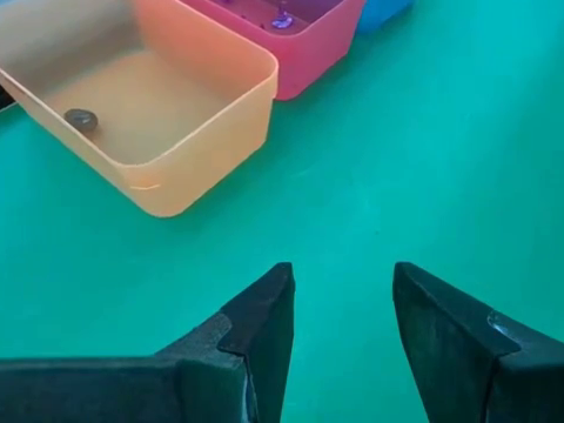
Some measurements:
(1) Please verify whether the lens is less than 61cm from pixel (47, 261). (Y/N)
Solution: Y
